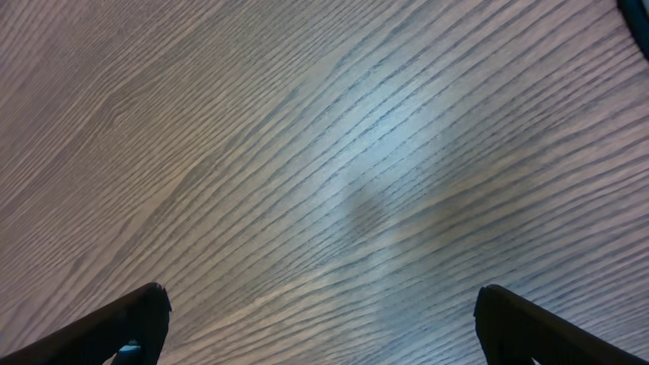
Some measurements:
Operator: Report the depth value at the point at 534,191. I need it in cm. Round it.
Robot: 20
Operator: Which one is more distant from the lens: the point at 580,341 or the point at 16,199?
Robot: point at 16,199
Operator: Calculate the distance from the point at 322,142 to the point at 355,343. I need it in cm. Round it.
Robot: 15
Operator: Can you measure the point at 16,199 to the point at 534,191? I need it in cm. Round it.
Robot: 47
